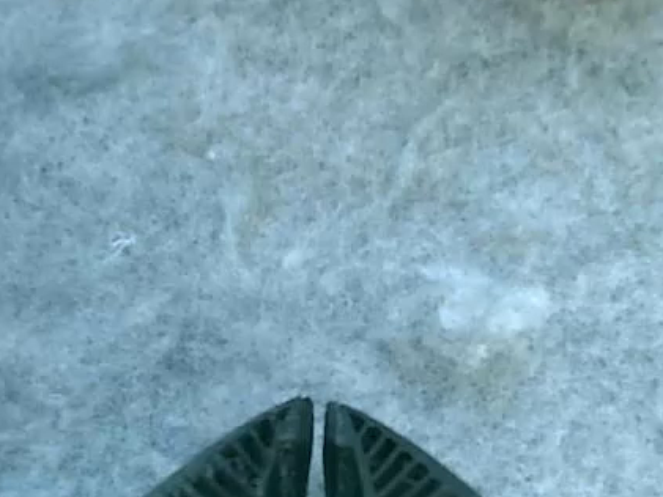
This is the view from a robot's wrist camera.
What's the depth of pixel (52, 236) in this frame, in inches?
5.9in
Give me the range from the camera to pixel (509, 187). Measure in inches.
5.6in
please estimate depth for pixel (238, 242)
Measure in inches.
5.7in
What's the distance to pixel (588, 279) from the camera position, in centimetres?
13.7cm
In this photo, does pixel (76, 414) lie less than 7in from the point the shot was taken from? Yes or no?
yes
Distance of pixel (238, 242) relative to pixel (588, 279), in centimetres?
7.0cm
